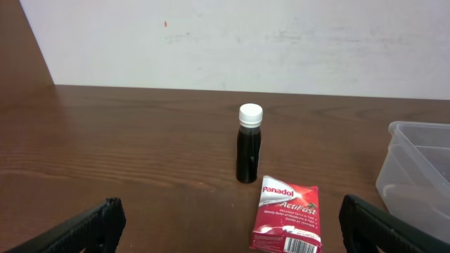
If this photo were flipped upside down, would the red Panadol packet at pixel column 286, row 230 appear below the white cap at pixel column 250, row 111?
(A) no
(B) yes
(A)

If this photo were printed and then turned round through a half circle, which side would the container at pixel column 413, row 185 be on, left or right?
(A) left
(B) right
(A)

